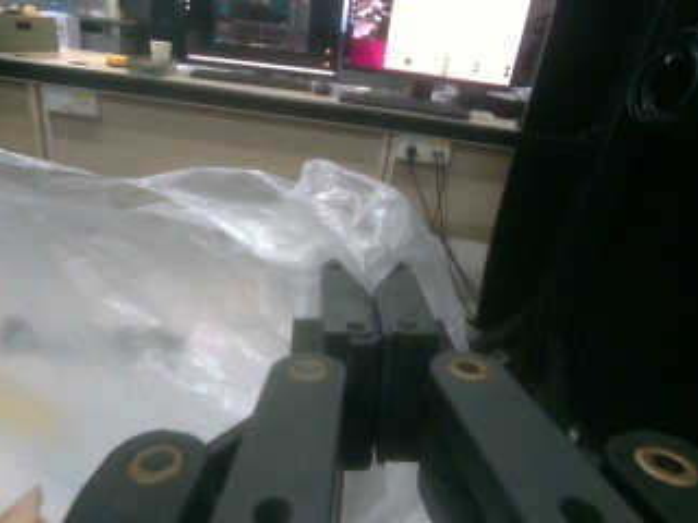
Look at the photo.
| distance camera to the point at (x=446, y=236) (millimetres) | 1752 |
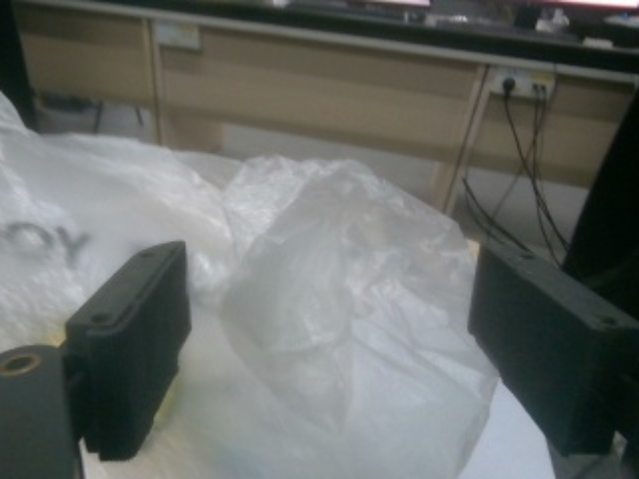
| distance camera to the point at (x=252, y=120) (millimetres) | 1707 |
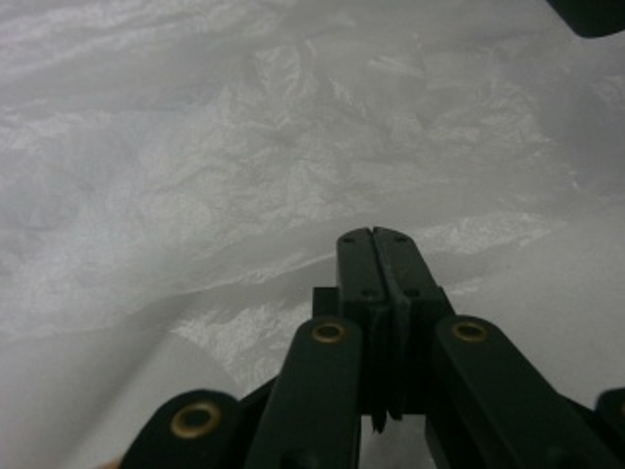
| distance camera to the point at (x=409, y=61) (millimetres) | 149 |
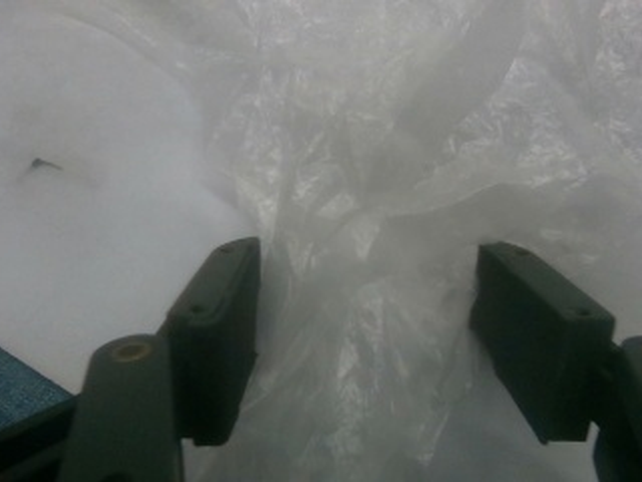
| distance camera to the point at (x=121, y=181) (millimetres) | 131 |
